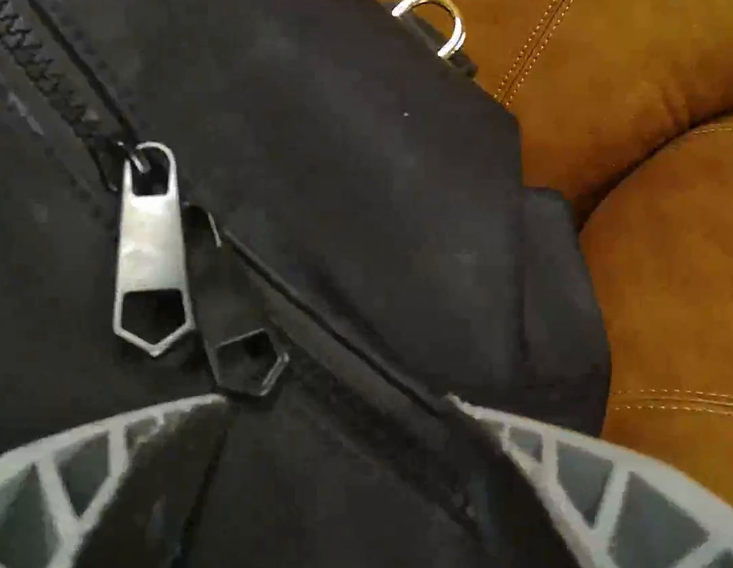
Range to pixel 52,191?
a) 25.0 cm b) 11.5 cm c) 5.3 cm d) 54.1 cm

b)

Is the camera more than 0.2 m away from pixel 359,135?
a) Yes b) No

b)

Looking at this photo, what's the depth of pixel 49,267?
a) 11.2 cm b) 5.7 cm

a)

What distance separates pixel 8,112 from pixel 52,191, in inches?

0.7 in.

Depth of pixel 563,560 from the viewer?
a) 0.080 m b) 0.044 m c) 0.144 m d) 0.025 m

a)

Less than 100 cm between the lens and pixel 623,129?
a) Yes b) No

a)

